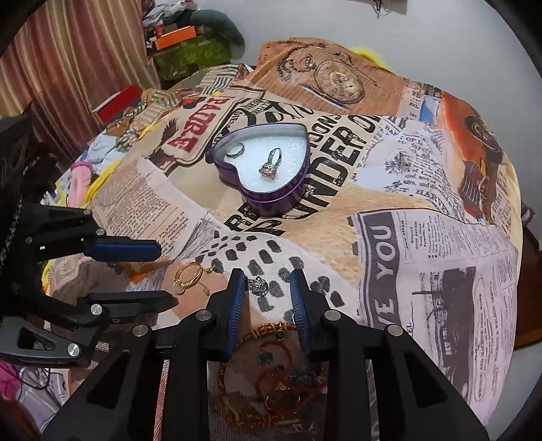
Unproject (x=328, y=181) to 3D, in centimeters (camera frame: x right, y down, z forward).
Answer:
(6.6, -4.3, 20.4)

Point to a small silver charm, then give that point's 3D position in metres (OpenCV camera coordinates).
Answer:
(259, 285), at (-0.003, 0.037, 0.124)

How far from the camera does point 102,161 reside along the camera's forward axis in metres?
0.544

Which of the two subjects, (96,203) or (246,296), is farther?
(96,203)

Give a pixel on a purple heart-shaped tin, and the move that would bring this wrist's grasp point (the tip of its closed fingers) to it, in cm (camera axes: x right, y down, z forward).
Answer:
(271,204), offset (0.5, -5.4, 5.1)

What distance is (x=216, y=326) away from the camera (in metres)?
0.074

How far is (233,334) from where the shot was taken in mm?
76

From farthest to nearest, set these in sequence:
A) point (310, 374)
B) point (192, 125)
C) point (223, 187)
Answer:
point (192, 125) → point (223, 187) → point (310, 374)

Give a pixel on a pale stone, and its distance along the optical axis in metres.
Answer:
[188,275], 0.130 metres

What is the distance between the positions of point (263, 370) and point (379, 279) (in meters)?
0.093

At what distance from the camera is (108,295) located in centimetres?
8.8

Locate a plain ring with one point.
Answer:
(237, 149)

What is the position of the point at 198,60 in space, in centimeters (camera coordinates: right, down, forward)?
(-46.3, -115.7, 109.6)

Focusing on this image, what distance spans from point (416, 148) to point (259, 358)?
0.304 m

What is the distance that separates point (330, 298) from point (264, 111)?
10.86 inches

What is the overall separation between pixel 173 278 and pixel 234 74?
3.179ft

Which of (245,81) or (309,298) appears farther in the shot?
(245,81)

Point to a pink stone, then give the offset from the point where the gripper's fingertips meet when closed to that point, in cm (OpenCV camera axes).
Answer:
[268,173], offset (0.3, -8.2, 5.3)

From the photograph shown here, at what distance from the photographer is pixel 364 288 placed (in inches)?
4.73

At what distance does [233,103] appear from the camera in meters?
0.276

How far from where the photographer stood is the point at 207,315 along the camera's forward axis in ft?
0.253

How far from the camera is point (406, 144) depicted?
22.9 centimetres
